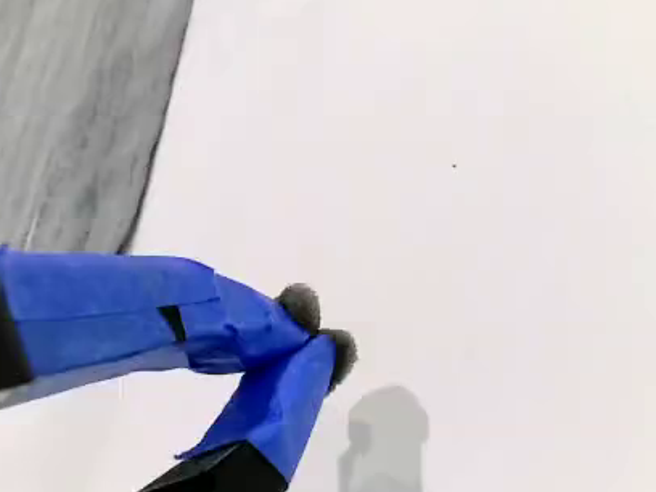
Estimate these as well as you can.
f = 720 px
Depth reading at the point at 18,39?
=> About 43 centimetres.
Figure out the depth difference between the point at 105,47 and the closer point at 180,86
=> About 6 centimetres.
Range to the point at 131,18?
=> About 33 centimetres.
